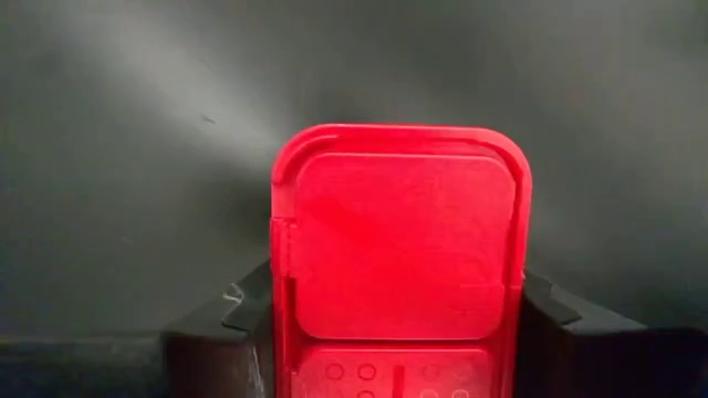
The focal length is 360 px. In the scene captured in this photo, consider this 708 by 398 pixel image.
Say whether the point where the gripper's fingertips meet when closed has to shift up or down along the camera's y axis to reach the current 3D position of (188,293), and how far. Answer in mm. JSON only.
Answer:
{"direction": "down", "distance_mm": 23}

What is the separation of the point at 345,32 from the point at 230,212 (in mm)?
86

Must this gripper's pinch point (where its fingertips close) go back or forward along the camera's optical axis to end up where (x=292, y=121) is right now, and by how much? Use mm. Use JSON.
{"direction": "forward", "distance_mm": 36}

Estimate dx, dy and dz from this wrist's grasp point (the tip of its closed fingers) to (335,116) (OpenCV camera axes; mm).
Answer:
(-17, -50, 36)

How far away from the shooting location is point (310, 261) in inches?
2.62

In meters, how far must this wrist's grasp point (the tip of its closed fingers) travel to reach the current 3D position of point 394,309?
0.041

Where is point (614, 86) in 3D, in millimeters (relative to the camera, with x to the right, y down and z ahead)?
(108, -45, 147)

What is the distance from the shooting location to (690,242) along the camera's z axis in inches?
6.15

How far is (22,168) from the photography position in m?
0.145

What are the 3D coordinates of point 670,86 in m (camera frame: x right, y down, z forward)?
(0.131, -0.045, 0.147)

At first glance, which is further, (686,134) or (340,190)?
(686,134)

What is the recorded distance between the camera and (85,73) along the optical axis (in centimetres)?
14.1

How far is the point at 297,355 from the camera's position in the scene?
7.0 centimetres

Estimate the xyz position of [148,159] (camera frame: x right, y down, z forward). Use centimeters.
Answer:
(-8.2, -1.5, 14.6)

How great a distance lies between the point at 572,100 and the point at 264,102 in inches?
4.92

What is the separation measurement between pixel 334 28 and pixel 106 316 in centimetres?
15.5

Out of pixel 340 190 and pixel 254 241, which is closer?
pixel 340 190

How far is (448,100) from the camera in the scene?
0.146m

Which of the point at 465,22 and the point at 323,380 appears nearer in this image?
the point at 323,380

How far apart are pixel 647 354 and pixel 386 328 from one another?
0.039m

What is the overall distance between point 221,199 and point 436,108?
0.312ft

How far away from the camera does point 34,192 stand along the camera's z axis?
147 mm

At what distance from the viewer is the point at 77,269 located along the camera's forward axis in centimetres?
15.2

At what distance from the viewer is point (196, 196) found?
14.8 centimetres
